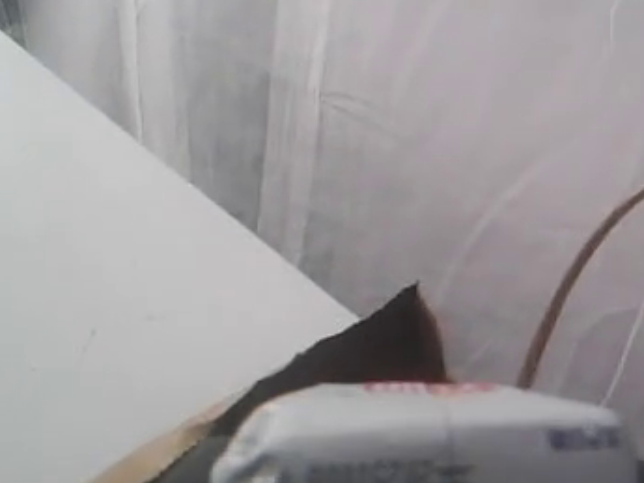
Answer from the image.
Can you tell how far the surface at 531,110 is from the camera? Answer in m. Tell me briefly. The estimated depth of the surface at 531,110 from the camera is 0.594 m.
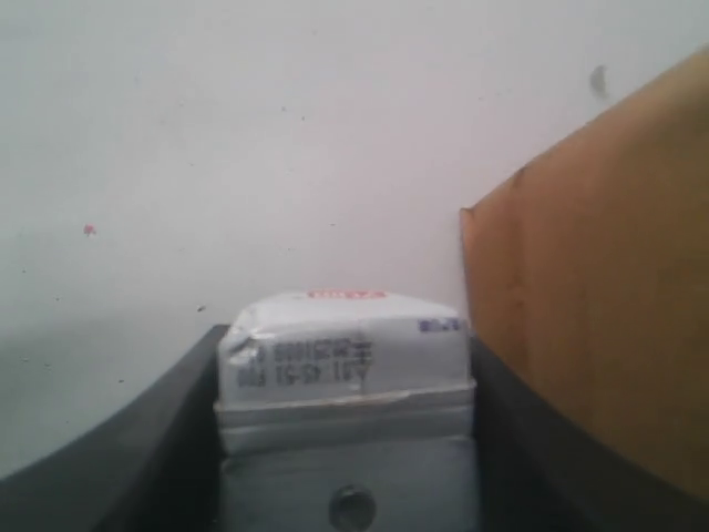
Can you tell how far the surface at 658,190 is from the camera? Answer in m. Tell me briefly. The estimated depth of the surface at 658,190 from the camera is 0.186 m.
